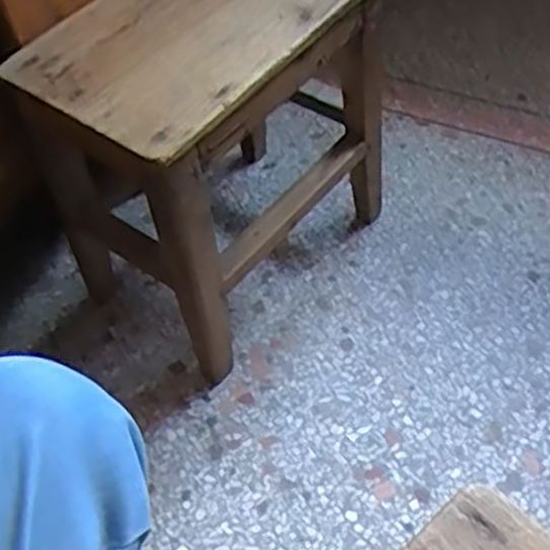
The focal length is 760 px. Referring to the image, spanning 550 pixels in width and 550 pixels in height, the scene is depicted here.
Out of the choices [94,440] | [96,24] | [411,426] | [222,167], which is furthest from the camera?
[222,167]

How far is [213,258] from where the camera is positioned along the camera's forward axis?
72.2 cm

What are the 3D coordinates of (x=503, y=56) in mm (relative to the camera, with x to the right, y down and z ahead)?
(361, -346, 1202)

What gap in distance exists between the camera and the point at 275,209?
810 millimetres

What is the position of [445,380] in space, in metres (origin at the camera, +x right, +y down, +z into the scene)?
(0.189, 0.117, 0.839)

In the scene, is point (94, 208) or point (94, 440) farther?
point (94, 208)

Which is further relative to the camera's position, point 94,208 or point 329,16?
point 94,208

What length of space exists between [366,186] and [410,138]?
0.659 feet

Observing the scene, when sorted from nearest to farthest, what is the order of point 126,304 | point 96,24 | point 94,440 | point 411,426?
point 94,440, point 96,24, point 411,426, point 126,304

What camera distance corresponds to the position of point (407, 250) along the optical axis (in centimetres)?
96.1

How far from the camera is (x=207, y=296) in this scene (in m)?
0.752

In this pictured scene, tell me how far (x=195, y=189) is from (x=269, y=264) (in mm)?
323

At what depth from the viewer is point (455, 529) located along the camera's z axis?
39.3 centimetres

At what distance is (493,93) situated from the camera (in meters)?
1.154

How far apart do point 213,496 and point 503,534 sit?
0.434 meters

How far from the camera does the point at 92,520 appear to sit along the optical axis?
38.9 centimetres

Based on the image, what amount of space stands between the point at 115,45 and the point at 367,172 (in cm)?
34.8

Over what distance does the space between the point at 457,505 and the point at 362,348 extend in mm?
473

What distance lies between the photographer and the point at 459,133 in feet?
3.579

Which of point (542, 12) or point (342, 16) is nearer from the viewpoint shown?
point (342, 16)

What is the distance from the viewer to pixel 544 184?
3.347 ft

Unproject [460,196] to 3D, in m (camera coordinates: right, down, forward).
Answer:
(0.247, -0.105, 1.010)

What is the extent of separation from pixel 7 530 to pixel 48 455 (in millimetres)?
38
